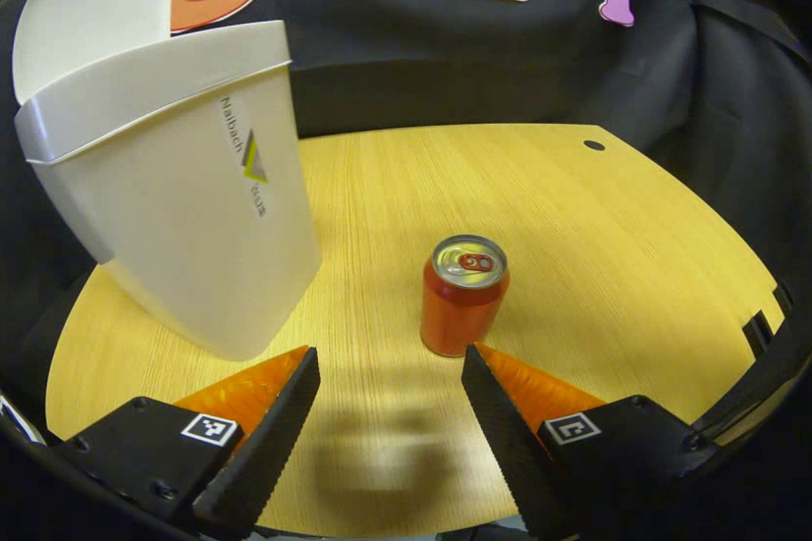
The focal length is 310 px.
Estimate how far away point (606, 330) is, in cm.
23.0
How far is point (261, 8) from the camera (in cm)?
37.8
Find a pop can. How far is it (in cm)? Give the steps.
Location: (466, 266)
Edges: (423, 294), (502, 297)
Size in the image = sqrt((502 - 423)^2 + (297 - 294)^2) = 79 px
Physical size: about 5.0 cm
Distance = focal length * physical size / size in the image = 310 * 5.0 / 79 = 19.6 cm
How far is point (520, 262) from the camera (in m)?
0.31
